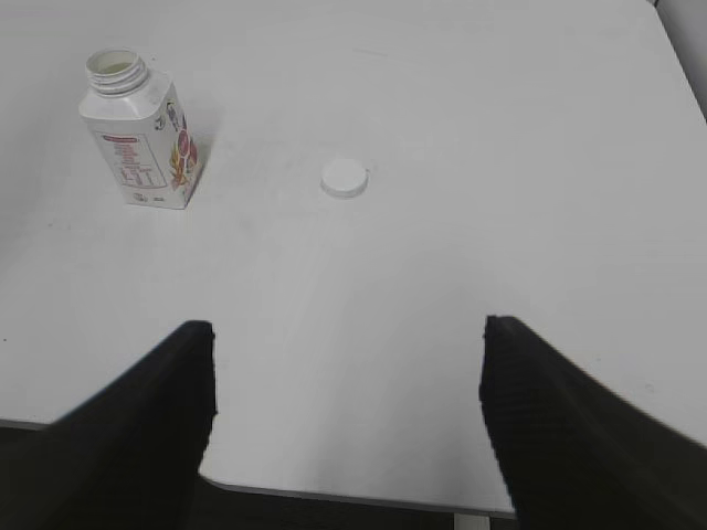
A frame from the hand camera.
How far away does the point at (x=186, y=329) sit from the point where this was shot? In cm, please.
11.0 centimeters.
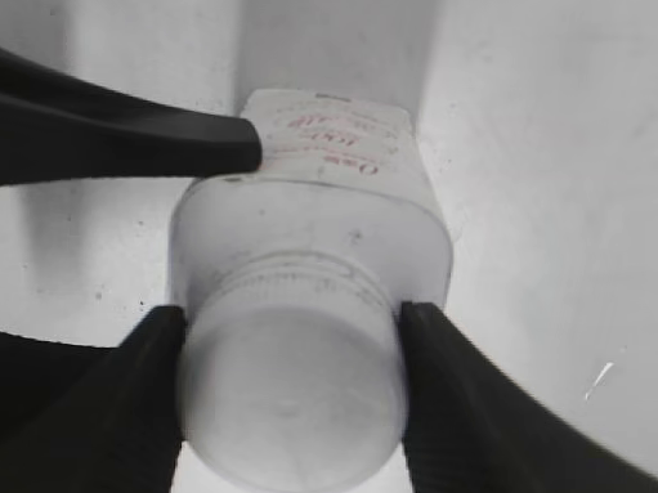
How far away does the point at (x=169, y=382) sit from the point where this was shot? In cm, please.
10.2 centimeters.
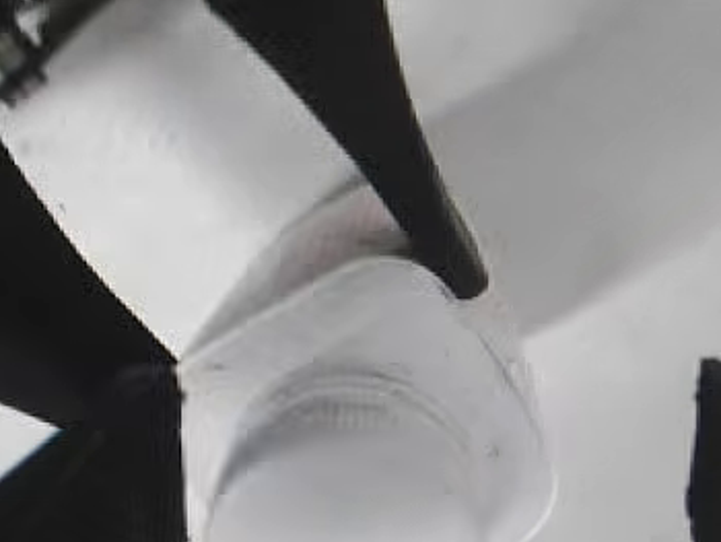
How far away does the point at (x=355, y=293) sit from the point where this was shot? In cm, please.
16.0 centimeters.
